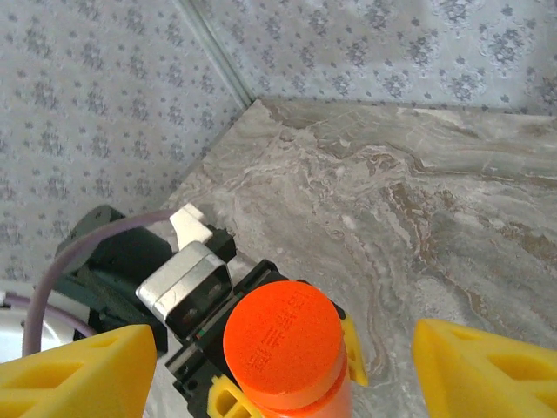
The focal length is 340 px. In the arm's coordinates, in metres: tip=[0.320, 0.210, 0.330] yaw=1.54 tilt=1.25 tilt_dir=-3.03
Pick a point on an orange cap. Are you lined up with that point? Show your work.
Orange cap: pixel (285, 353)
Where the gripper would land if lowered straight down: (326, 376)
Gap right in the image ~ -0.013 m
Gap up in the image ~ 0.009 m
Image right, in the arm's axes = (cos(yaw), sin(yaw)) = (cos(1.54), sin(1.54)) = (0.031, 1.000)
Image up, in the arm's axes = (-sin(yaw), cos(yaw)) = (-1.000, 0.031)
Move = gap right * image right + gap up * image up = -0.013 * (0.031, 1.000) + 0.009 * (-1.000, 0.031) = (-0.009, -0.013) m
New position = tip + move = (0.320, 0.210) + (-0.009, -0.013) = (0.311, 0.197) m
Length of the move = sqrt((-0.009)**2 + (-0.013)**2) = 0.016 m
Lined up (within 0.02 m)? 0.016 < 0.02, so yes
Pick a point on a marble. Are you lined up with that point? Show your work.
Marble: pixel (414, 213)
Where the gripper would land if lowered straight down: (326, 376)
Gap right in the image ~ 0.065 m
Gap up in the image ~ 0.280 m
Image right, in the arm's axes = (cos(yaw), sin(yaw)) = (cos(1.54), sin(1.54)) = (0.031, 1.000)
Image up, in the arm's axes = (-sin(yaw), cos(yaw)) = (-1.000, 0.031)
Move = gap right * image right + gap up * image up = 0.065 * (0.031, 1.000) + 0.280 * (-1.000, 0.031) = (-0.278, 0.074) m
New position = tip + move = (0.320, 0.210) + (-0.278, 0.074) = (0.042, 0.284) m
Length of the move = sqrt((-0.278)**2 + 0.074**2) = 0.288 m
Lined up (within 0.02 m)? 0.288 >= 0.02, so no
